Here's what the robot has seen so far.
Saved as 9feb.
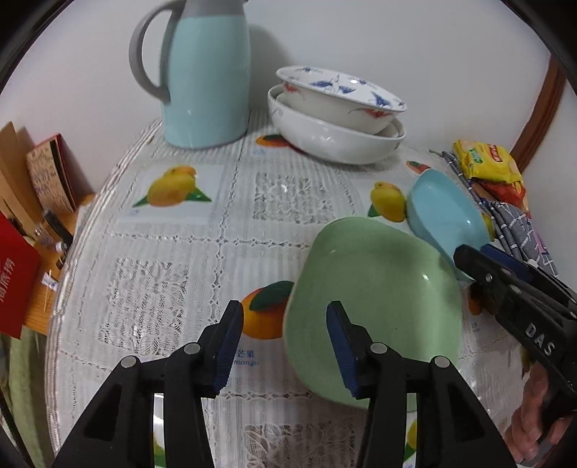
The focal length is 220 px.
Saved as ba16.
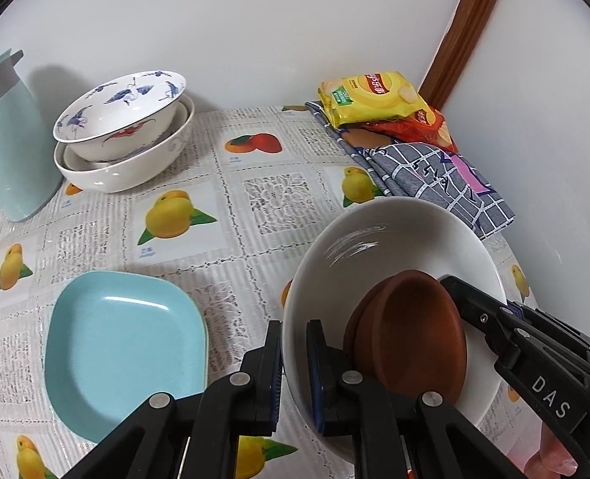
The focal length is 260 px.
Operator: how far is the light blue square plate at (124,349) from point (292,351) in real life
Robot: 169 mm
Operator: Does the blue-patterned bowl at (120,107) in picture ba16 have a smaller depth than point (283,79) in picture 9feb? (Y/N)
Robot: N
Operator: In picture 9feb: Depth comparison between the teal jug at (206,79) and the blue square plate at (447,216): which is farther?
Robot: the blue square plate
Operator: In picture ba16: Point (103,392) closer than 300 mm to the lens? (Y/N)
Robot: Y
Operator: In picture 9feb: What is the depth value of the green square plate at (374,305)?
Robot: 163 mm
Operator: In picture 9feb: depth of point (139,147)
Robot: 247 mm
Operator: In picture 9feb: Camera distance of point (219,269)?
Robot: 168 mm
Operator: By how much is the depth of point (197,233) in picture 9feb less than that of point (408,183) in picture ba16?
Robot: 128 mm
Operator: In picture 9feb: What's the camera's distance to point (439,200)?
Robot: 243 mm
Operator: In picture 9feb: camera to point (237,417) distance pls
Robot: 112 mm
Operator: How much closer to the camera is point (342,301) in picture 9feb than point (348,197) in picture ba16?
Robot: 175 mm
